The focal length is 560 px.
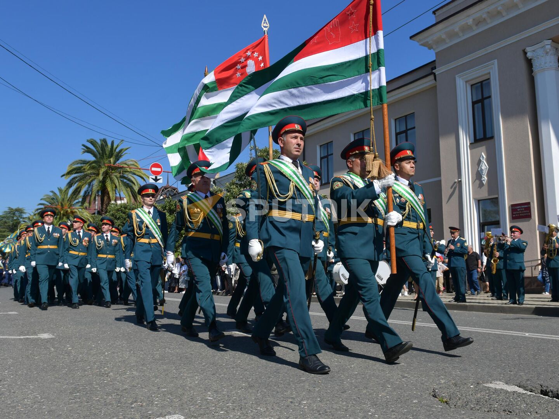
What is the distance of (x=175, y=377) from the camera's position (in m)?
4.26

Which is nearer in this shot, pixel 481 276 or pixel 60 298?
pixel 60 298

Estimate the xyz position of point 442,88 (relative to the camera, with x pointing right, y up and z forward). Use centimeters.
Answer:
(602, 447, 2080)

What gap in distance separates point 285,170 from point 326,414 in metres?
2.39

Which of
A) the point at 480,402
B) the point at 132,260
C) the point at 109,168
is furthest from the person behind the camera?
the point at 109,168

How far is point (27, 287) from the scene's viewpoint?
42.2 feet

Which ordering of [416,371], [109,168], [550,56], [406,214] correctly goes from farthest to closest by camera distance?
[109,168]
[550,56]
[406,214]
[416,371]

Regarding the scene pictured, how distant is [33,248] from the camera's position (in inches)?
484

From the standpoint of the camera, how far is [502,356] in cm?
520

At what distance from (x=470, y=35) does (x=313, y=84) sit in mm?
14711

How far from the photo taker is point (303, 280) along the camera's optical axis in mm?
4914

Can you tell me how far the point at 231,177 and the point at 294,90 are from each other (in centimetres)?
3201

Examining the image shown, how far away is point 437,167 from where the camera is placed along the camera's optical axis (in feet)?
72.2

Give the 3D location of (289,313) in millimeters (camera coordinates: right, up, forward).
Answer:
(84, -885, 4789)

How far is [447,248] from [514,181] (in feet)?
13.7

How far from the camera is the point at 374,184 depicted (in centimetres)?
488

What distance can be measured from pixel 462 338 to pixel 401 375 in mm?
1086

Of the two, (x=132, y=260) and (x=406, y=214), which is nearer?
(x=406, y=214)

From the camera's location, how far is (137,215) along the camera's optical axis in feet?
27.6

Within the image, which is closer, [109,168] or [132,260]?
[132,260]

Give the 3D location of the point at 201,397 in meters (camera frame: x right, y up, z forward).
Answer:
(-0.51, -1.21, 3.65)

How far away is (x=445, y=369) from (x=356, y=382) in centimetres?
90

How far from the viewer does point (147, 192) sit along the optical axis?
28.2 ft
